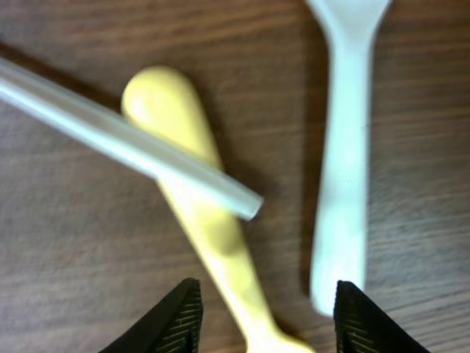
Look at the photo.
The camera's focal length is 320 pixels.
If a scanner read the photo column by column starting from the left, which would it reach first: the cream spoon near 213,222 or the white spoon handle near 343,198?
the cream spoon
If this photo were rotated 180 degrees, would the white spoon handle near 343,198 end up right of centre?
no
